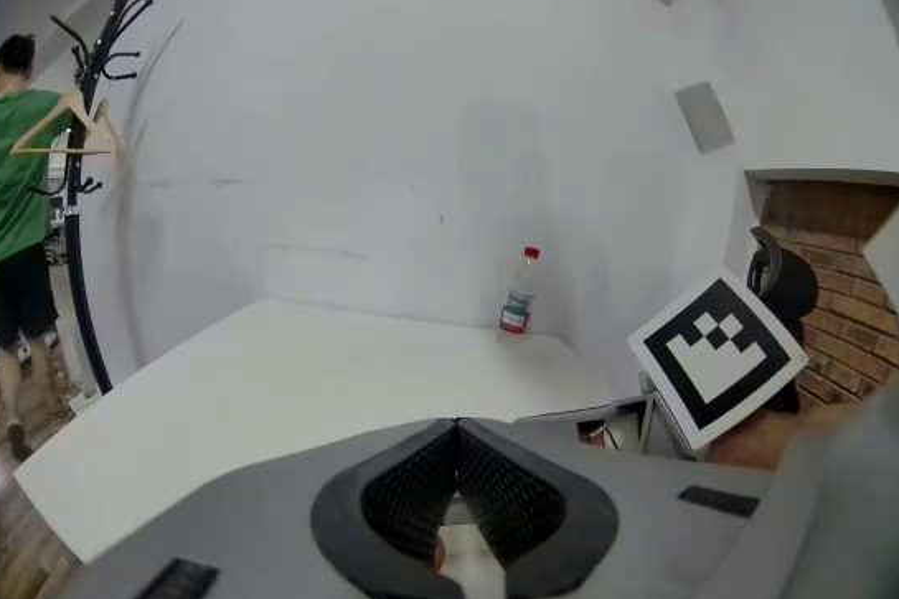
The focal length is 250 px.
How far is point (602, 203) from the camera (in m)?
0.627
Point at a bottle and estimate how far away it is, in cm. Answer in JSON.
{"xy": [513, 320], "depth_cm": 55.2}
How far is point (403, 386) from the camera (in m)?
0.376
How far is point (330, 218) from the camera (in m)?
0.563
